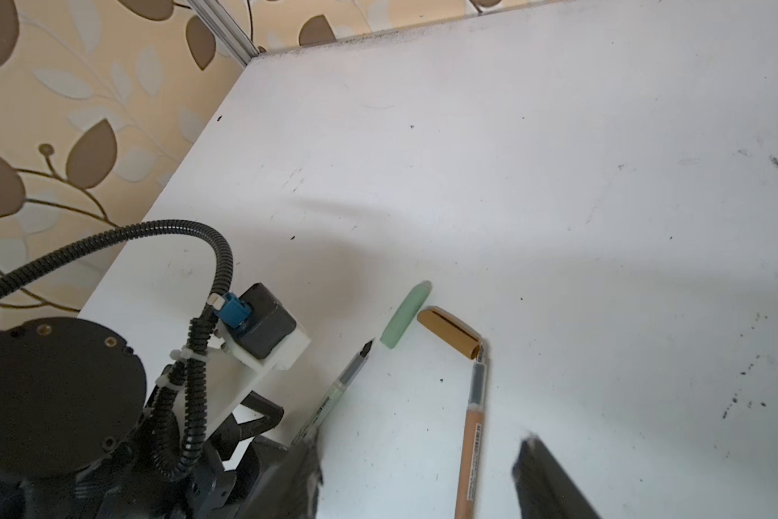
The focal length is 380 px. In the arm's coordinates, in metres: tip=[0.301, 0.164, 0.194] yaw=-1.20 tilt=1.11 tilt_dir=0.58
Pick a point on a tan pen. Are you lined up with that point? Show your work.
Tan pen: pixel (474, 418)
Spot straight below the gripper: (530, 496)
Error right in the picture ~ -0.029 m
Error up in the picture ~ 0.044 m
Picture right, in the arm's axes = (cos(yaw), sin(yaw)) = (cos(-1.20), sin(-1.20)) = (0.362, -0.932)
Picture up, in the arm's axes = (-sin(yaw), cos(yaw)) = (0.932, 0.362)
Move = error right * picture right + error up * picture up = -0.029 * (0.362, -0.932) + 0.044 * (0.932, 0.362) = (0.031, 0.043) m
New position = tip + move = (0.301, 0.164) + (0.031, 0.043) = (0.332, 0.207) m
Distance to move = sqrt(0.031**2 + 0.043**2) = 0.053 m
Lined up (within 0.02 m)? 0.053 >= 0.02, so no
